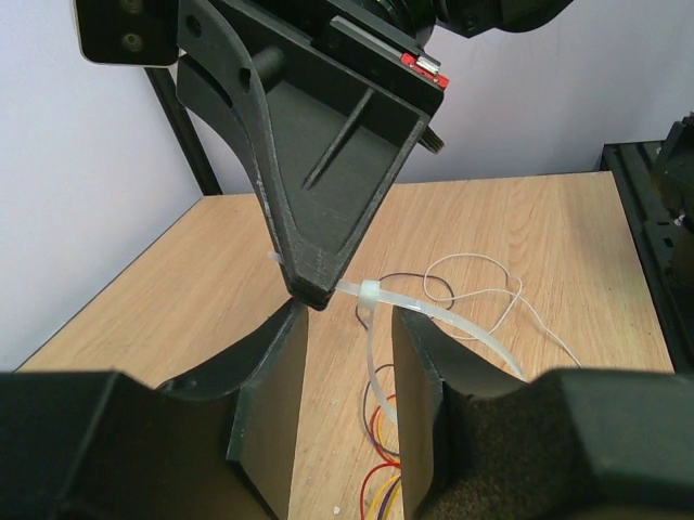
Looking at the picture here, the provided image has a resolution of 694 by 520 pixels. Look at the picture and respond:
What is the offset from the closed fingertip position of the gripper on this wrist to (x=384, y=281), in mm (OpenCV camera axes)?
(50, 6, 355)

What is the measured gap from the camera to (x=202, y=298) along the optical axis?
22.20 inches

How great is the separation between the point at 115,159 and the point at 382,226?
0.467m

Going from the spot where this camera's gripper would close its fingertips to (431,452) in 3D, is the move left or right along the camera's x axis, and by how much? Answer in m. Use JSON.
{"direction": "right", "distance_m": 0.021}

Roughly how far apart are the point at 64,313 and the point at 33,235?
0.402ft

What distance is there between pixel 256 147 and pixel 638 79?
0.632 meters

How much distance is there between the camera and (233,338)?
0.486 m

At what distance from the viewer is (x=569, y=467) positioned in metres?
0.035

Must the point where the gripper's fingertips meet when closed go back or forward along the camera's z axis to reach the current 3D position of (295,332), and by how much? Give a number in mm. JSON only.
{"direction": "back", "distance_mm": 34}

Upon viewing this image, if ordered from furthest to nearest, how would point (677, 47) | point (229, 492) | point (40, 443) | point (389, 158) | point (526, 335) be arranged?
point (677, 47), point (526, 335), point (389, 158), point (229, 492), point (40, 443)

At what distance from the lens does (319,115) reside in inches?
6.17

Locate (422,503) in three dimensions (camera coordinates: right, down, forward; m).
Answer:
(0.015, 0.049, 0.086)

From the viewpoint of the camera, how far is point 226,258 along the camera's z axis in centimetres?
63.2

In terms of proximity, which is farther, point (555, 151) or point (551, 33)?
point (555, 151)

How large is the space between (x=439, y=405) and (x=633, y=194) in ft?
1.896

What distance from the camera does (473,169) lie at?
711mm

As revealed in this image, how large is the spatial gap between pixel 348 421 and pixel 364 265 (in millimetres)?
218

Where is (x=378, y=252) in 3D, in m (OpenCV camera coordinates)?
(0.041, -0.011, 0.551)

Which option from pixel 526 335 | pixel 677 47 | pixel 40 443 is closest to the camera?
pixel 40 443

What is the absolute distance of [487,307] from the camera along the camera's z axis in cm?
43.3

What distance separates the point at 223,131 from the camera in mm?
171

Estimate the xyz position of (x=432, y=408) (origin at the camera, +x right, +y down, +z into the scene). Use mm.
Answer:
(15, 26, 74)

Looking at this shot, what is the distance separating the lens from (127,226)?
730 mm

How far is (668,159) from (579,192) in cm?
22.4

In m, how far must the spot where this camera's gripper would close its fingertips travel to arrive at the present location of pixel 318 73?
0.087

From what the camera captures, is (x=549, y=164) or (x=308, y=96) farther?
(x=549, y=164)

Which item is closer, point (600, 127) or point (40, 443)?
point (40, 443)
